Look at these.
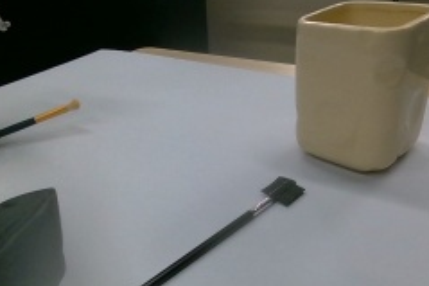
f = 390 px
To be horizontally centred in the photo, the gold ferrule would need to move right.
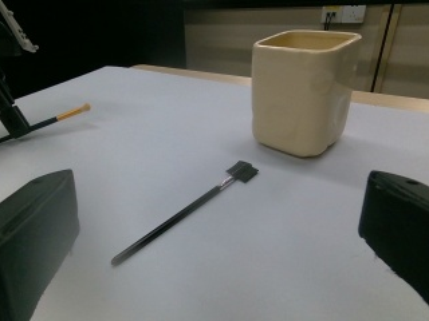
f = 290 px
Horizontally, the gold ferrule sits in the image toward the left.
